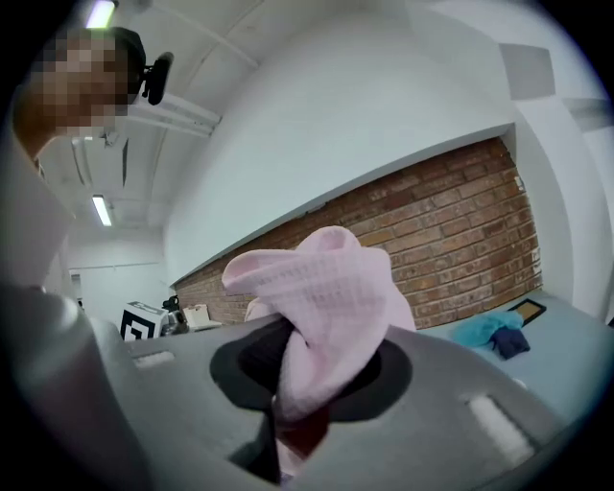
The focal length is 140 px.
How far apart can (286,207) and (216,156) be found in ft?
3.519

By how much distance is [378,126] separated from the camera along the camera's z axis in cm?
43.2

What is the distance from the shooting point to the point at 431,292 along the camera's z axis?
1.553ft

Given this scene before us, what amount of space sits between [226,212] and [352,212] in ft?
2.820

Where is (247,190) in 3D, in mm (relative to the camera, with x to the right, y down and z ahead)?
(-375, -317, 819)

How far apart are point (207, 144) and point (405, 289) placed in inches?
85.31

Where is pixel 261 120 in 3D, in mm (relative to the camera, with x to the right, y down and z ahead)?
(-317, -805, 765)

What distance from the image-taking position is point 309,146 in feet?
1.930

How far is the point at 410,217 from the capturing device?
1.697 feet

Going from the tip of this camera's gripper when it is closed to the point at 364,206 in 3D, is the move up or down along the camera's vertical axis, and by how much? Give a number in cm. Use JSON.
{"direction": "up", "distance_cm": 21.2}

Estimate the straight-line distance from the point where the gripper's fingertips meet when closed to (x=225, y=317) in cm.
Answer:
168.1

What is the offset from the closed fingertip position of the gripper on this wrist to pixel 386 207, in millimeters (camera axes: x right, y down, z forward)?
(332, -200, 460)

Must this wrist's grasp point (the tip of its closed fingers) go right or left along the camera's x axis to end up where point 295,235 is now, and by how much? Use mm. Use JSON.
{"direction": "left", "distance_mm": 75}

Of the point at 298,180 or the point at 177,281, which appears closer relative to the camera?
the point at 298,180

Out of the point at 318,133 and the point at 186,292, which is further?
the point at 186,292

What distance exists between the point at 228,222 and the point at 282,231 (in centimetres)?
42.2

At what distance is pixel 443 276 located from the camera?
0.449 metres

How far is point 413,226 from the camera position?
1.683 ft

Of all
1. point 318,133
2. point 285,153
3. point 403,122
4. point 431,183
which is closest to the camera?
point 403,122

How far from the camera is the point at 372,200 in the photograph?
1.947 ft

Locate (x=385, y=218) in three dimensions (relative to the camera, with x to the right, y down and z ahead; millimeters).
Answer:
(320, -102, 570)

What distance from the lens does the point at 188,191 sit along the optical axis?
1549 millimetres

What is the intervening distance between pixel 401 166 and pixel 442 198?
0.214 m

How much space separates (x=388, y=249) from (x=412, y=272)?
0.139m

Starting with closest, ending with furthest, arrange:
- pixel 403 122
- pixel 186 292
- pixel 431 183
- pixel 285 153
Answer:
pixel 403 122
pixel 431 183
pixel 285 153
pixel 186 292

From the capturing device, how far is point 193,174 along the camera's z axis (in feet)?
4.831

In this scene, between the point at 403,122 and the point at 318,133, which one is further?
the point at 318,133
